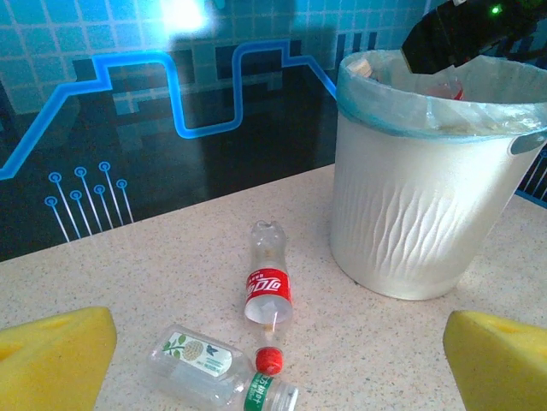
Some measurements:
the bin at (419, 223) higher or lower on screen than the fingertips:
higher
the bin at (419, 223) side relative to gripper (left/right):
right
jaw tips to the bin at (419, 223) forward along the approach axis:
281 mm
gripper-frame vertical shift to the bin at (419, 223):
127 mm down
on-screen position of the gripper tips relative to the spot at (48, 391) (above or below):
above
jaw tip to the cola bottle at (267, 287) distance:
341 mm
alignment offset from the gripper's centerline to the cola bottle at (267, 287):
13 mm to the left, 215 mm down
